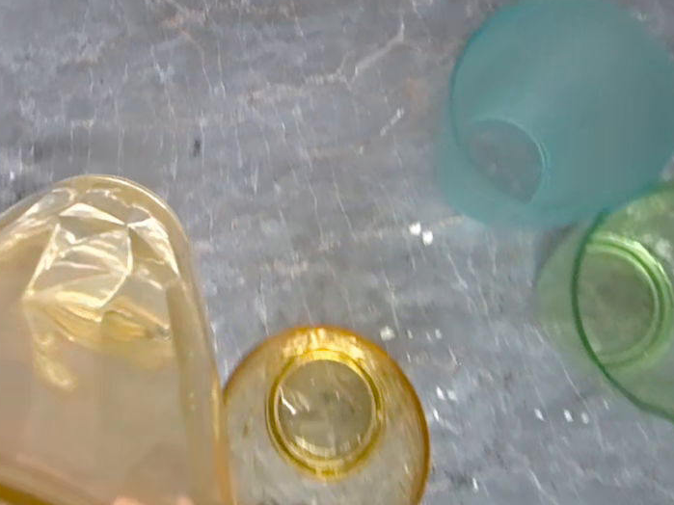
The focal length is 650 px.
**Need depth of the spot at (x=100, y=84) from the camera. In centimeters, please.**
36.4 centimeters from the camera.

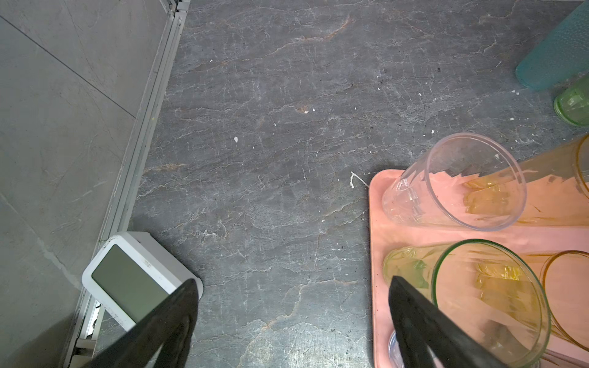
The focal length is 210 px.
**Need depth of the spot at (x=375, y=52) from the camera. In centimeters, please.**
39.4 centimeters from the camera.

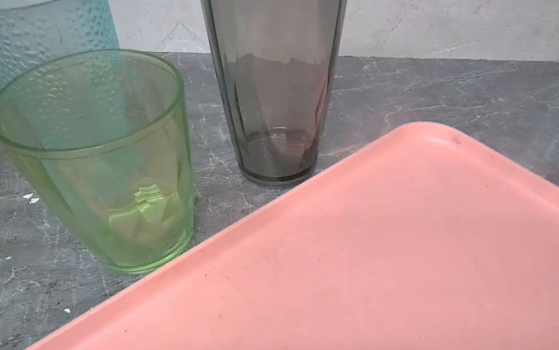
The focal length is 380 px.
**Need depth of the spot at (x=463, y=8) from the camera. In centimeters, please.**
41.1 centimeters from the camera.

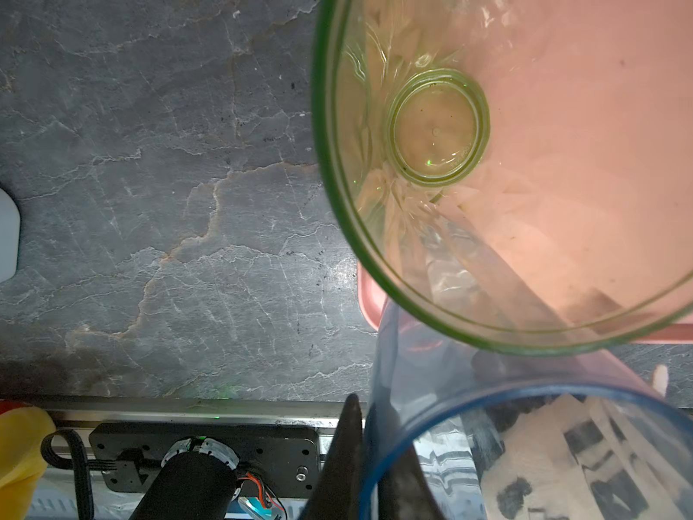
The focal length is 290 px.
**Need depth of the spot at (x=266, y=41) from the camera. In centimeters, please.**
16.8 centimeters from the camera.

